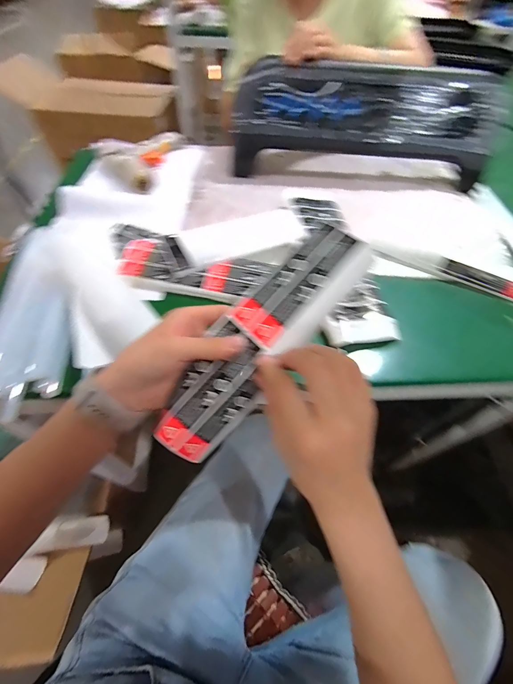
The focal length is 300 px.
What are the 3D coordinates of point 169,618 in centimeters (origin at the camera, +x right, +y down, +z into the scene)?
(-10.7, 34.0, 37.3)

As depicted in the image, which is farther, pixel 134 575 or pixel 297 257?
pixel 134 575

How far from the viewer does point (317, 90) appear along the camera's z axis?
1.715 ft

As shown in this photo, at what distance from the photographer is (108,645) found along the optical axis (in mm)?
348

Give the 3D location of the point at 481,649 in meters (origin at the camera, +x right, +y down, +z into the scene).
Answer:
(0.274, 0.375, 0.369)

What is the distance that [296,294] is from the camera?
10.22 inches

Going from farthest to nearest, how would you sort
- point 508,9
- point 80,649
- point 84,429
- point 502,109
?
point 508,9, point 502,109, point 80,649, point 84,429

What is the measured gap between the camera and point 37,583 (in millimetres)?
626

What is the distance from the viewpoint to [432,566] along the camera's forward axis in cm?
41.1

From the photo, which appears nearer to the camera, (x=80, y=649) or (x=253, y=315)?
(x=253, y=315)

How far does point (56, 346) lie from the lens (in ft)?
1.195

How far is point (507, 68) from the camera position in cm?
105.2

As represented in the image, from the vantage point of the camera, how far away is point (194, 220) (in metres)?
0.496

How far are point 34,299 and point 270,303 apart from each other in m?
0.324

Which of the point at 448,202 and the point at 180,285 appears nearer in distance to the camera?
the point at 180,285

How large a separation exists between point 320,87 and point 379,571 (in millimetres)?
681

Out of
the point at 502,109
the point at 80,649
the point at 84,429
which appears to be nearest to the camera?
the point at 84,429

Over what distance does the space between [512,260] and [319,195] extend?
1.084ft

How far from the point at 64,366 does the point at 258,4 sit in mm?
893

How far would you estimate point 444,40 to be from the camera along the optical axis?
138.5 cm

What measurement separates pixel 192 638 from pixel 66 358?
14.52 inches

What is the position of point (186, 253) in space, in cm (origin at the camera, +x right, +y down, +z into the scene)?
(-9.8, -12.5, 42.4)

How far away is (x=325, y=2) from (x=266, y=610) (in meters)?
1.178
